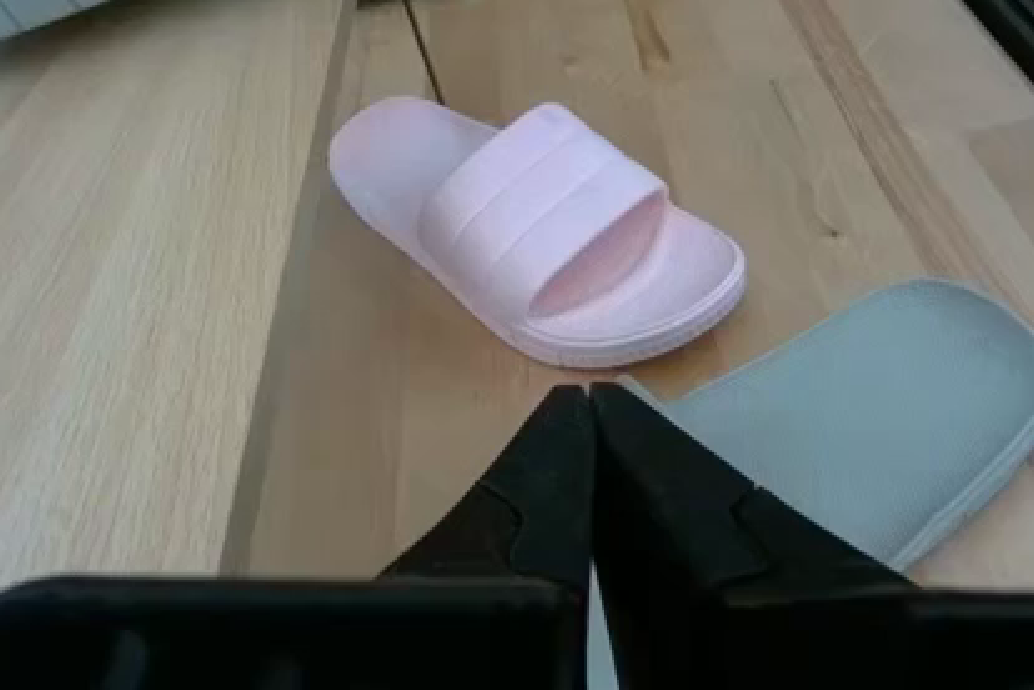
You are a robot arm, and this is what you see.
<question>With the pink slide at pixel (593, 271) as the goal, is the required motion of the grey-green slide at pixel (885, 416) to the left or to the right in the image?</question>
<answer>left</answer>
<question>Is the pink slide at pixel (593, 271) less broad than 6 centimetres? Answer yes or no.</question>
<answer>no</answer>
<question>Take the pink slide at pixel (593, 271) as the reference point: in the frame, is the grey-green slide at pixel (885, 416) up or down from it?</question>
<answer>down</answer>
